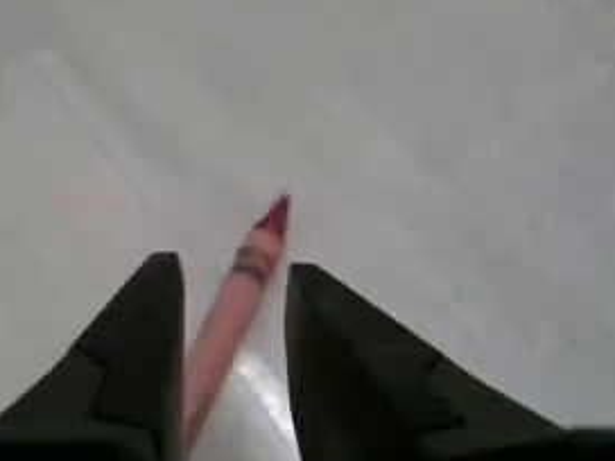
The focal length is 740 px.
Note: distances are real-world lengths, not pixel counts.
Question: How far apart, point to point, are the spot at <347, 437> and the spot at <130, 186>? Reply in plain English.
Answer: About 98 millimetres apart.

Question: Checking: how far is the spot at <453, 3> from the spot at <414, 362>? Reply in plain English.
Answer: roughly 155 millimetres

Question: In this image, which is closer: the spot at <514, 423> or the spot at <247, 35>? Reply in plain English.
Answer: The spot at <514, 423> sits closer.

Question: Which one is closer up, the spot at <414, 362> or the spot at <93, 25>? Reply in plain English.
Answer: The spot at <414, 362> sits closer.

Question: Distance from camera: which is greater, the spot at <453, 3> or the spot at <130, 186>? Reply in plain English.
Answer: That's the spot at <453, 3>.

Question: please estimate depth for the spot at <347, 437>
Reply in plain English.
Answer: Around 83 millimetres.

